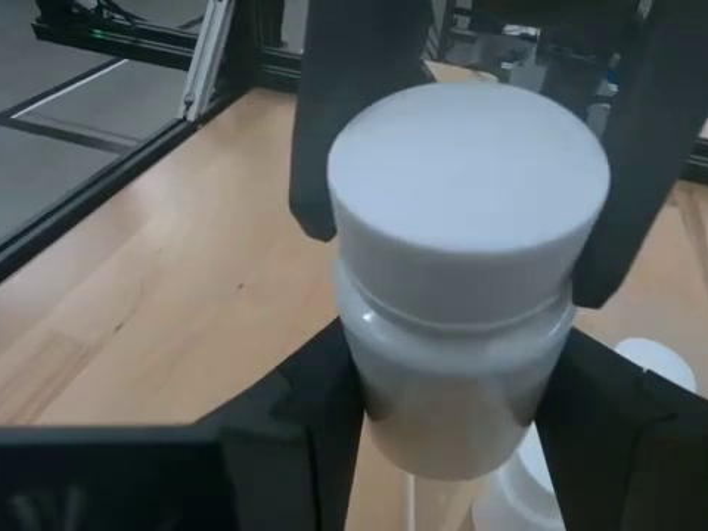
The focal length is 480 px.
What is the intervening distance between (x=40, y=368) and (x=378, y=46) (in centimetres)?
28.4

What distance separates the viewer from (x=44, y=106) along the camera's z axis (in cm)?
228.9

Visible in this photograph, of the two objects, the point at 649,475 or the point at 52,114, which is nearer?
the point at 649,475

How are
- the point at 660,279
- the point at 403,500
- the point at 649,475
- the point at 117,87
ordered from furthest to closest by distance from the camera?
the point at 117,87 → the point at 660,279 → the point at 403,500 → the point at 649,475

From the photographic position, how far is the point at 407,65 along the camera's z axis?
7.6cm

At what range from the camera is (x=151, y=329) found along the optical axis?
300 millimetres

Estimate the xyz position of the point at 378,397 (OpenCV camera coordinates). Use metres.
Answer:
(0.004, 0.022, 0.080)

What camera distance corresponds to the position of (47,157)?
1.963 metres

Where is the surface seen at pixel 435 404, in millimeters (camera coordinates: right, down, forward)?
(13, 21, 72)

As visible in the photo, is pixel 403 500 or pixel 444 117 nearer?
pixel 444 117

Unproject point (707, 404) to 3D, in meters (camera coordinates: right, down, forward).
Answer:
(0.049, 0.019, 0.062)

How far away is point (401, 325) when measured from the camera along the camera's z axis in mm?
65

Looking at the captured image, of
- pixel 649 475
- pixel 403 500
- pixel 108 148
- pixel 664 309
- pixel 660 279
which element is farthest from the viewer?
pixel 108 148

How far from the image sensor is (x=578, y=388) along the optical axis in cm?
7.4

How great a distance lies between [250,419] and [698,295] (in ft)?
1.296

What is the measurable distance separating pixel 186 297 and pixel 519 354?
28.8cm

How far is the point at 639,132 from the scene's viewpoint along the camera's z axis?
65 mm

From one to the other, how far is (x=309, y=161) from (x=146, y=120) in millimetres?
2447

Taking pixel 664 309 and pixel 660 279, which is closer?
pixel 664 309

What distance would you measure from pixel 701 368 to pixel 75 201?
1.530 ft

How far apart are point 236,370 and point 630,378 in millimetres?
239

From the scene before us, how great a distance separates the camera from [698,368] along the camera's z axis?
29.3 centimetres

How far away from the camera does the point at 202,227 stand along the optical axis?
37.4cm
